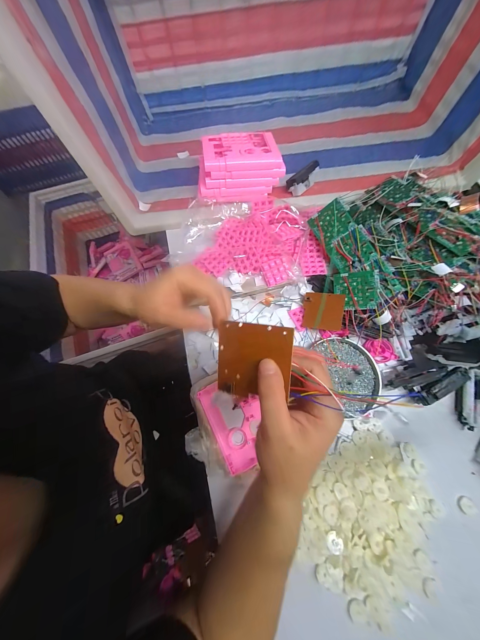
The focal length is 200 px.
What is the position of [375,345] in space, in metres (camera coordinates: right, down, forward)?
(0.257, 0.048, 0.387)

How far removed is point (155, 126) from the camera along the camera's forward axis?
0.606m

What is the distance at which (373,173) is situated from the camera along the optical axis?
501 millimetres

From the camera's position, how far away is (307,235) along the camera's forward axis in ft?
1.432

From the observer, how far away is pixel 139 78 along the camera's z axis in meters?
0.533

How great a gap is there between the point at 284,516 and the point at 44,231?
1428 millimetres

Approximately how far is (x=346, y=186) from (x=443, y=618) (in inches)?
30.75

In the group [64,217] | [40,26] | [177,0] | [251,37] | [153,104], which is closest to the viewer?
[40,26]

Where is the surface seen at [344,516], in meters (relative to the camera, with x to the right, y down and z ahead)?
(0.154, 0.291, 0.300)

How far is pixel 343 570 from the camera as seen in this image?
0.291m

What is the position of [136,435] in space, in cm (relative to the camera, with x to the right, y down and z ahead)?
(-14.5, 16.3, 28.6)

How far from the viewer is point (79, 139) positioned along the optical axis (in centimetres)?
33.3

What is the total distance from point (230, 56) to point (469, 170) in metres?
0.654

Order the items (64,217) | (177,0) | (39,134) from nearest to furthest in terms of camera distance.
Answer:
(177,0), (64,217), (39,134)

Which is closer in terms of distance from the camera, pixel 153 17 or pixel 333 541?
pixel 333 541

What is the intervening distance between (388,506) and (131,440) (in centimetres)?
38.6

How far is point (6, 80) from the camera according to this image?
100.6cm

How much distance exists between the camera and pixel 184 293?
0.211 metres

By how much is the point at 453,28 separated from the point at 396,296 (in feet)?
2.169

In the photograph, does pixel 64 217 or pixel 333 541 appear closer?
pixel 333 541

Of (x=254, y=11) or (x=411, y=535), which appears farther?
(x=254, y=11)

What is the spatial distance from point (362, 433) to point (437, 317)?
0.242m

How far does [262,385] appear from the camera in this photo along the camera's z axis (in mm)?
162
